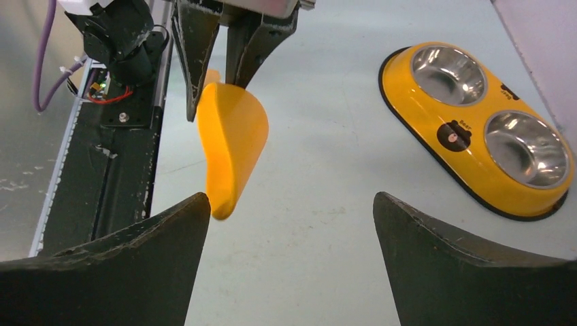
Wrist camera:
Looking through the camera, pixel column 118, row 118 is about 0.442 metres away.
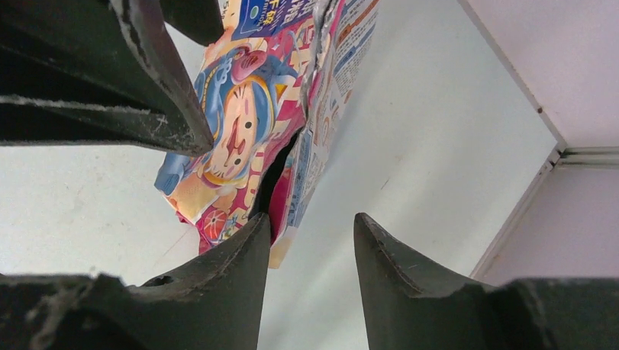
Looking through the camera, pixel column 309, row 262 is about 0.480 metres away.
